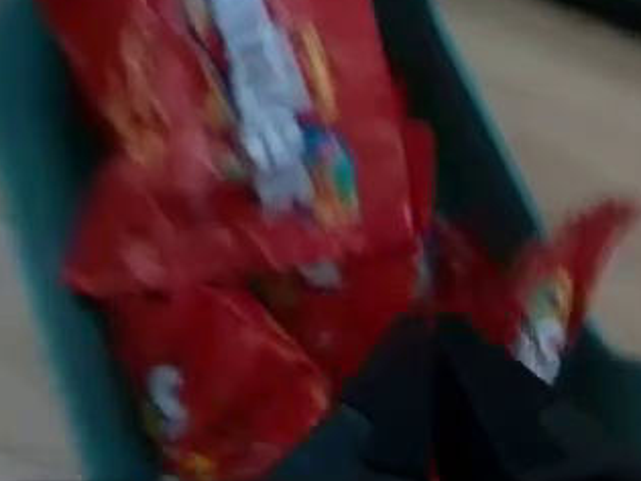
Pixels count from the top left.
Not the pixel distance, the real one: how far is the spot at [84, 306] from the spot at [556, 11]?

165 mm.

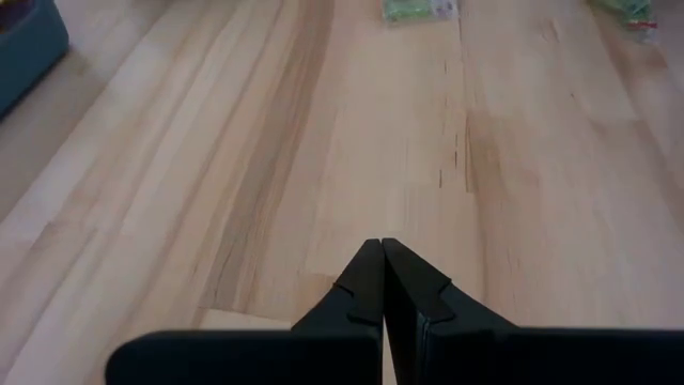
Not the pixel distance, the real one: how far is the spot at [266, 309] from the spot at [170, 210]?

79 mm.

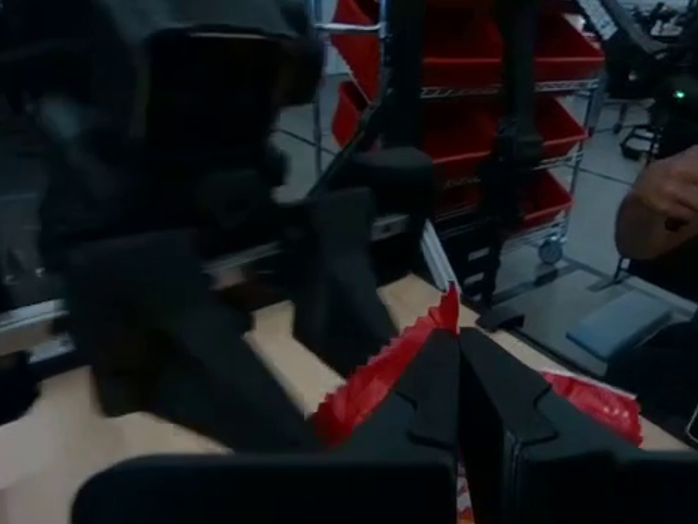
Not the pixel distance, the real one: how far is the spot at [57, 506] from the spot at [409, 36]?

555 mm.

